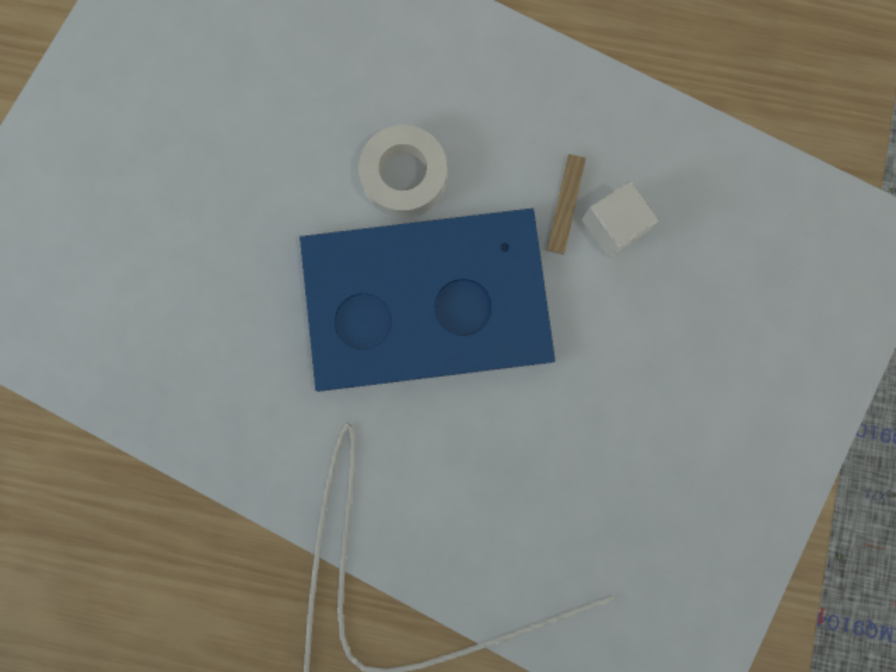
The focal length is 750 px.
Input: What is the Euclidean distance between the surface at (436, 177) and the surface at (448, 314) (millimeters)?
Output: 91 millimetres
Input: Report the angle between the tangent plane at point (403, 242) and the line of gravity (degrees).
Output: 90 degrees
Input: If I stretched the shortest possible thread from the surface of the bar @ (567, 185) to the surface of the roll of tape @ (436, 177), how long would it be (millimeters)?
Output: 76 millimetres
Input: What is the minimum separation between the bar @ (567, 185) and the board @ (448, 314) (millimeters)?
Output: 6 millimetres
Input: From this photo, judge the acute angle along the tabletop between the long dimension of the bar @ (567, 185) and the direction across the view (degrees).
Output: 77 degrees
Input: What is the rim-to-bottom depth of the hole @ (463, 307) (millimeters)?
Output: 6 millimetres
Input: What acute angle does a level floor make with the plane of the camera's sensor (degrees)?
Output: 7 degrees
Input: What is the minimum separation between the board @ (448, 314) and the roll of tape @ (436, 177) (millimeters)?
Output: 7 millimetres
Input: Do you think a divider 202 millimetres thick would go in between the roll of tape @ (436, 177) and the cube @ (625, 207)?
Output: no
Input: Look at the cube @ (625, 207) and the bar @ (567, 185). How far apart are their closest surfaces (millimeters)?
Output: 6 millimetres
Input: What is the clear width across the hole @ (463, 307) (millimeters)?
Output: 38 millimetres
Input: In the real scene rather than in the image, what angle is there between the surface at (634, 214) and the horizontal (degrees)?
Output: 0 degrees
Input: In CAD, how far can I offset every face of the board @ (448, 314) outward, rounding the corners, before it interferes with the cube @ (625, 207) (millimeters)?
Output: 32 millimetres
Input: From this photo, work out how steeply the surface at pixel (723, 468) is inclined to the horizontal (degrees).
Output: 0 degrees
